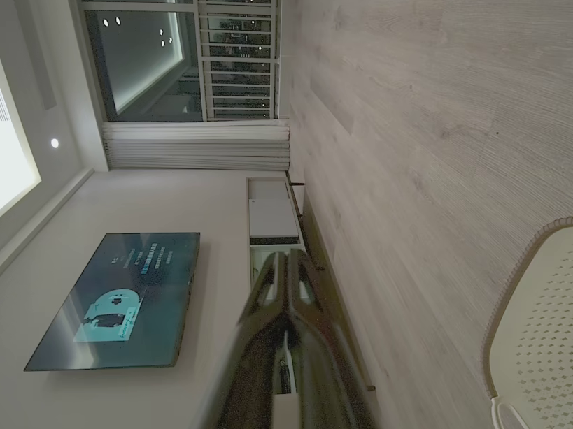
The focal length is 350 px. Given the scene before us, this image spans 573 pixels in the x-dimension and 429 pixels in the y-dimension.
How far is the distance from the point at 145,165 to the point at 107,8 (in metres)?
1.836

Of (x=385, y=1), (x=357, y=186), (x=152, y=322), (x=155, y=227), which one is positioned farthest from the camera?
(x=155, y=227)

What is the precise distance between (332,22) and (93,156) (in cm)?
330.3

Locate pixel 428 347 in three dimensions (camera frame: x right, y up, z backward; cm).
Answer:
(40.5, -38.0, -100.1)

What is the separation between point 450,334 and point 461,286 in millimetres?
146

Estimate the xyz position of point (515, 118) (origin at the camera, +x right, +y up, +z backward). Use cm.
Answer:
(42.7, 17.9, -63.7)

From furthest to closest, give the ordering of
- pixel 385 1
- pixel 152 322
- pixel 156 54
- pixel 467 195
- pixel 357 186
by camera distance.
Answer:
pixel 156 54 → pixel 152 322 → pixel 357 186 → pixel 385 1 → pixel 467 195

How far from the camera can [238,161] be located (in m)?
4.008

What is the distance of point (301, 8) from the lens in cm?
299.7

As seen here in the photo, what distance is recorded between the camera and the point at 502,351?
50.9cm

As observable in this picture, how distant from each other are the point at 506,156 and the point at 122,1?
4526mm

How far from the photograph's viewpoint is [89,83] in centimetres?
376.4

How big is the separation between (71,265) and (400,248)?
2.396m

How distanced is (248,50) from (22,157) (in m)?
2.586

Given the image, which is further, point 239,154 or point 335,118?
point 239,154

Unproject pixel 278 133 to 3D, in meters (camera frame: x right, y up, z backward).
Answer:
(-0.086, 0.916, -3.878)

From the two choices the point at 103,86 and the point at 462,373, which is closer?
the point at 462,373

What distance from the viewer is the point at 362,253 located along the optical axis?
5.103 ft

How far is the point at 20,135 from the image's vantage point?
321.2 centimetres

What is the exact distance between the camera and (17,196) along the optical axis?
3.099 metres

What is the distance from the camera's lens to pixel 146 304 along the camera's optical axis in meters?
2.085

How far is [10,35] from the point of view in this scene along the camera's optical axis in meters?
3.103

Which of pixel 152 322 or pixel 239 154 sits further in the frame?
pixel 239 154
